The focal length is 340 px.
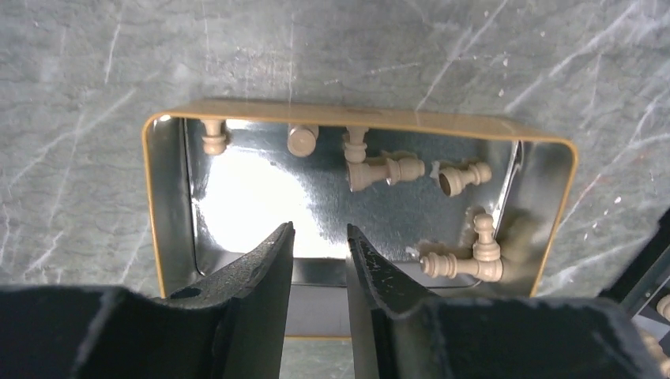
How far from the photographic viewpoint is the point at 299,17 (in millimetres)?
170

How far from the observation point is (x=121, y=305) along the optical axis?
3.4cm

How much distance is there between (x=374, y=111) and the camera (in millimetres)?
174

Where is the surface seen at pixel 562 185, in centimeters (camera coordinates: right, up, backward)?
(10.7, 0.3, -15.8)

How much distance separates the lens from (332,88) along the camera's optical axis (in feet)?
0.60

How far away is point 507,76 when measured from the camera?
0.609ft

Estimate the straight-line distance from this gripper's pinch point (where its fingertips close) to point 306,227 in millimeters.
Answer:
63

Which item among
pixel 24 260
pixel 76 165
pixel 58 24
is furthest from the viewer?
pixel 24 260

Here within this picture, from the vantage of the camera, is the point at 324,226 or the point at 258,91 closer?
the point at 258,91

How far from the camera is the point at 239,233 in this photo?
0.21 meters

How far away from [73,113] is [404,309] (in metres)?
0.20

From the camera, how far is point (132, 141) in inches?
7.43

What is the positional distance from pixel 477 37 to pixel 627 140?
0.378 feet

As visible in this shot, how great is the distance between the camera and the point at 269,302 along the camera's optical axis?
92 millimetres

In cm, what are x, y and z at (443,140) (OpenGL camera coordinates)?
(6.3, 2.9, -19.5)

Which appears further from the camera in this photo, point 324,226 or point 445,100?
point 324,226

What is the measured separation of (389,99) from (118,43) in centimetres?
14.2

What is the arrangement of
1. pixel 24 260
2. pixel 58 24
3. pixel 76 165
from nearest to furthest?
pixel 58 24 → pixel 76 165 → pixel 24 260

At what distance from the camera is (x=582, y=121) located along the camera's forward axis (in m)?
0.20

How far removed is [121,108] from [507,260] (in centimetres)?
23.7

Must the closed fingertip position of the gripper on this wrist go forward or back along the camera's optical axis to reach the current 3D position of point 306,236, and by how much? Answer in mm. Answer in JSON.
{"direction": "forward", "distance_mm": 64}

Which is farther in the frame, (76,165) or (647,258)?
(647,258)

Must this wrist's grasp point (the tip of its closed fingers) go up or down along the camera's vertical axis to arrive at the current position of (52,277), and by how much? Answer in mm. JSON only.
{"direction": "down", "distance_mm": 38}

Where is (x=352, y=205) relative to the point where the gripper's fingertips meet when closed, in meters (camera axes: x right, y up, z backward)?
(0.017, 0.009, -0.058)

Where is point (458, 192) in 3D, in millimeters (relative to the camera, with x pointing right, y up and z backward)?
(70, 0, -192)

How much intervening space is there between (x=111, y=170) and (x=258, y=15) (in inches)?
4.74

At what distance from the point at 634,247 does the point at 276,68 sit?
0.26m
